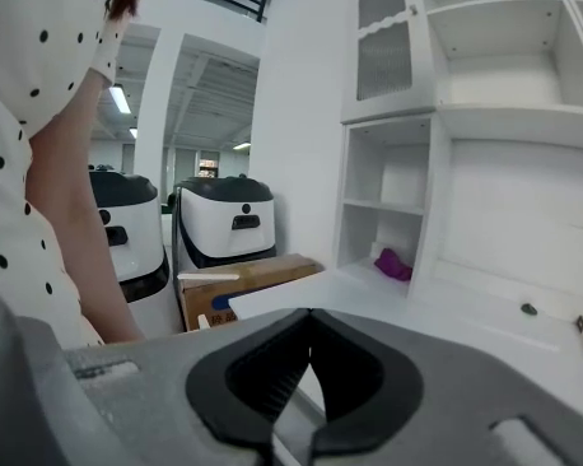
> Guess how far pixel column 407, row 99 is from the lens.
35.4 cm.
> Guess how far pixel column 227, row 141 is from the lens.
533.1 cm.
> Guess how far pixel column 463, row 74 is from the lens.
35.9 cm.
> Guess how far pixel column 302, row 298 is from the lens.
48.9 cm.
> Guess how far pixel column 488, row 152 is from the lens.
37.5 cm.
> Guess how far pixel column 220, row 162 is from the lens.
619.9 cm.
